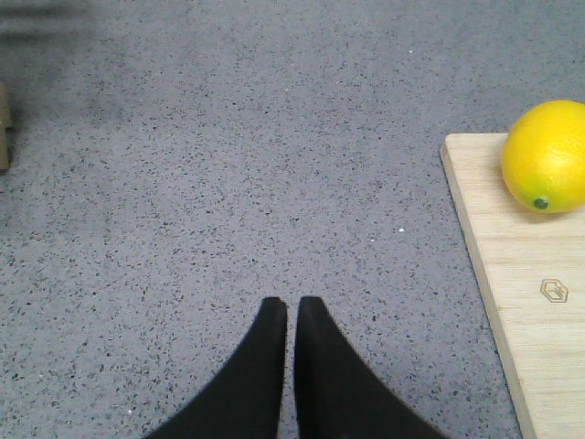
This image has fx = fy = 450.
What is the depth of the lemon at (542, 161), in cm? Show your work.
True span ≈ 7.4 cm
Opposite edges: (542, 103), (542, 211)
Apparent span = 211 − 103 = 108 px
Depth = focal length × true span ÷ apparent span = 450 × 7.4 ÷ 108 = 30.8 cm
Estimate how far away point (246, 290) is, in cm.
30.3
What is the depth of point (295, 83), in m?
0.424
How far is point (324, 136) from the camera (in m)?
0.386
